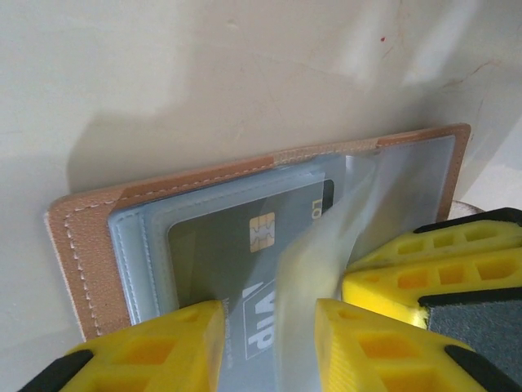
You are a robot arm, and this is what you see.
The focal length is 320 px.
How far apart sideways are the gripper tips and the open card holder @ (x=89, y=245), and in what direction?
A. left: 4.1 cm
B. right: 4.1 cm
A
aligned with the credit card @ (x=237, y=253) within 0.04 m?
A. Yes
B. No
A
